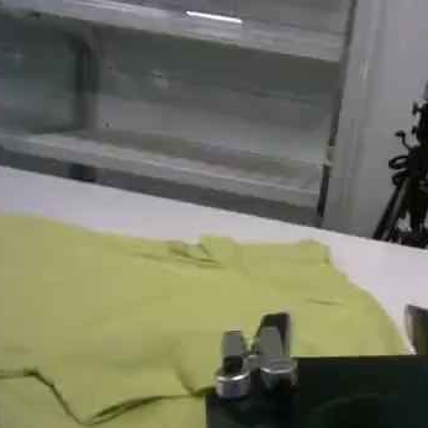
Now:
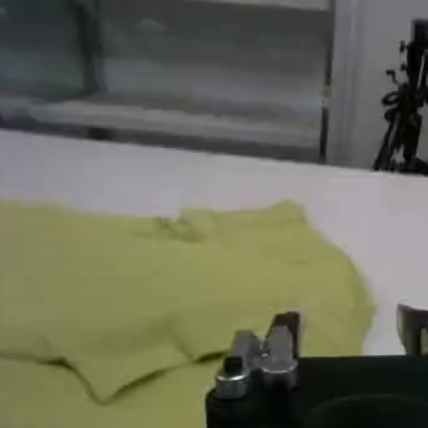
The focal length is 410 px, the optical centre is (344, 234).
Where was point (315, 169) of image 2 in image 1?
[309, 234]
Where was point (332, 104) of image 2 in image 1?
[335, 162]
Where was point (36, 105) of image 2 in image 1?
[10, 135]
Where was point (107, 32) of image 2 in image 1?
[107, 70]
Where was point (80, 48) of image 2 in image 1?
[75, 83]
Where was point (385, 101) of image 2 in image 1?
[391, 165]
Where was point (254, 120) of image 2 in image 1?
[249, 172]
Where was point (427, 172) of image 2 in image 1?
out of view
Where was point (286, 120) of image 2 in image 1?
[284, 175]
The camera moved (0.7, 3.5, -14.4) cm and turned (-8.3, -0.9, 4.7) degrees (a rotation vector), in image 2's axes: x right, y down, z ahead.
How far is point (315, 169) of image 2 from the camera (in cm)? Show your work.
Match in image 1: (309, 234)
Lens distortion: small
Corrected for the turn = (309, 234) rotated by (8.3, 0.9, -4.7) degrees = (313, 177)
Disparity in y = 177 - 169 = 8 px, too small to triangulate
Depth ≈ 73.3 cm
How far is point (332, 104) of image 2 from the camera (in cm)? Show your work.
Match in image 1: (335, 162)
Lens distortion: small
Corrected for the turn = (335, 162) rotated by (8.3, 0.9, -4.7) degrees = (333, 100)
Disparity in y = 100 - 104 = -4 px, too small to triangulate
Depth ≈ 105.9 cm
